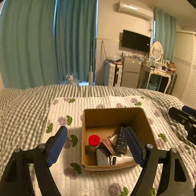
[INFO] the red-capped bottle at pixel [94, 140] real width (cm): 3.7
[INFO] the red-capped bottle at pixel [94, 140]/the open cardboard box at pixel [142, 125] closer to camera: red-capped bottle
[INFO] the grey power bank at pixel [102, 156] depth value (cm): 25.2
